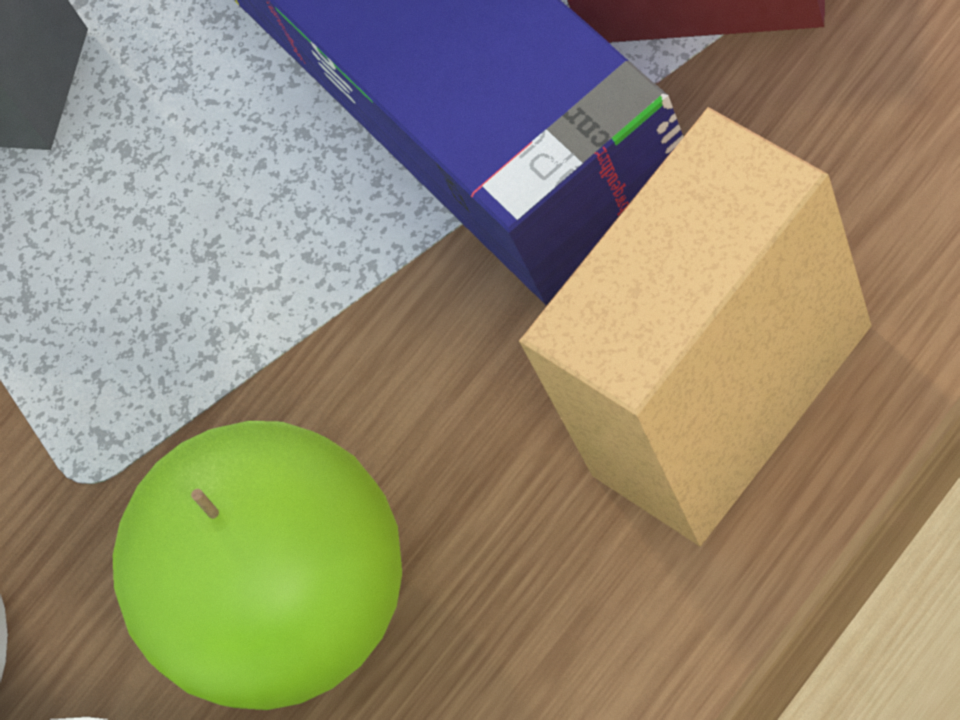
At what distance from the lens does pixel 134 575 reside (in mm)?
576

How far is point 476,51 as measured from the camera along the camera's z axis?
2.062 feet

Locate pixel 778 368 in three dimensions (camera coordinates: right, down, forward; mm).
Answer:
(64, 2, 584)

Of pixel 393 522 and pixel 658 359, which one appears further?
pixel 393 522

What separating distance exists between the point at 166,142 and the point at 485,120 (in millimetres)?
105

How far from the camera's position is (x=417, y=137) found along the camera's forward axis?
62.2cm

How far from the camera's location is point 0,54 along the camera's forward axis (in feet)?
2.18

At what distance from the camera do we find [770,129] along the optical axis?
0.64 m

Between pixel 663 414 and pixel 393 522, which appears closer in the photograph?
pixel 663 414

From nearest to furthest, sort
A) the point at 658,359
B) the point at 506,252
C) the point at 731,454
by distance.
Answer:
the point at 658,359, the point at 731,454, the point at 506,252

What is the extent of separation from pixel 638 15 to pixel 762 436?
0.12 meters

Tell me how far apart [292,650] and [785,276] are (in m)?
0.13

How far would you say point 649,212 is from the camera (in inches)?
22.04

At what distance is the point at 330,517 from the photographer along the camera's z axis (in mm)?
571

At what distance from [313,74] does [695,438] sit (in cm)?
16.5

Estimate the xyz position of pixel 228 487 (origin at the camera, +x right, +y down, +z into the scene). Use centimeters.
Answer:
(-5.3, 2.7, 57.2)

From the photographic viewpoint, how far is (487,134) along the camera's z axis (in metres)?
0.62

